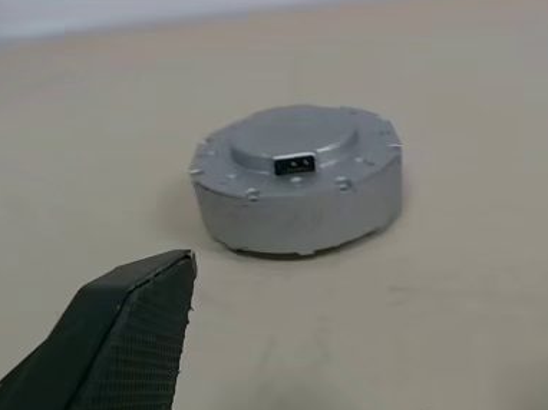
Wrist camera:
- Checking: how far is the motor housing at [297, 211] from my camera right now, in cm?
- 20.6 centimetres
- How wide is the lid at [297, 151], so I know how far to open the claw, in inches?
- 3.2 inches
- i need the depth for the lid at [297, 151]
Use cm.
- 21.1 centimetres
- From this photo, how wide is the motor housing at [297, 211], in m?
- 0.081 metres
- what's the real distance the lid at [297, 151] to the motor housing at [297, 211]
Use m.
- 0.023 metres
